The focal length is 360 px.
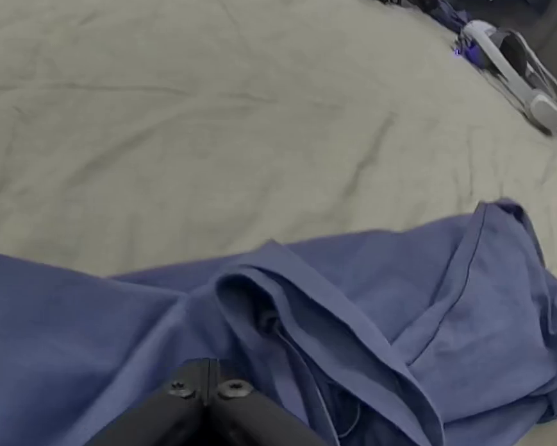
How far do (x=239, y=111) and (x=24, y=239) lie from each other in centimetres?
18.8

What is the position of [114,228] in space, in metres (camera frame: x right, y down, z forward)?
(-0.088, 0.003, 0.182)

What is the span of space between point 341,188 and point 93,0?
346 millimetres

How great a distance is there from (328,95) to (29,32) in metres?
0.30

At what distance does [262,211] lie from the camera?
0.23 metres

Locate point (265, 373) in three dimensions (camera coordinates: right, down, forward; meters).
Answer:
(-0.003, 0.051, 0.116)

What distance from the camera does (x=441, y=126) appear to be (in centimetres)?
41.1

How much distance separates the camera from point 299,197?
246 mm

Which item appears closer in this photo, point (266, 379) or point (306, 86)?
point (266, 379)

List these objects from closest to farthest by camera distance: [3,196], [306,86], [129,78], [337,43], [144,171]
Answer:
[3,196], [144,171], [129,78], [306,86], [337,43]

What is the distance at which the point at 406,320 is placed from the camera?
7.08 inches

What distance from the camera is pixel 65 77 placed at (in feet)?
0.78

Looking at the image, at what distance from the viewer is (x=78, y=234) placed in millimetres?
171

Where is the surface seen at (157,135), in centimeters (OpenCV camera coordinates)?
(-8.2, -6.0, 23.3)

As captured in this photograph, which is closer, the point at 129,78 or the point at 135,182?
the point at 135,182

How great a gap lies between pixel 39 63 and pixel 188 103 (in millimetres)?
136

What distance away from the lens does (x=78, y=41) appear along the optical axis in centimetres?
27.0

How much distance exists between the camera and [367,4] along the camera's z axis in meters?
0.66

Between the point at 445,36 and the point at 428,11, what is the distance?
15.5cm

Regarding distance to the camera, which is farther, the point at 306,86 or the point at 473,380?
the point at 306,86

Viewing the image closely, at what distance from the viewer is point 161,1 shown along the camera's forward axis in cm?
36.9

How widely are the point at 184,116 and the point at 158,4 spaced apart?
0.22 m

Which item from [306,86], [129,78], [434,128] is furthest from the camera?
[434,128]
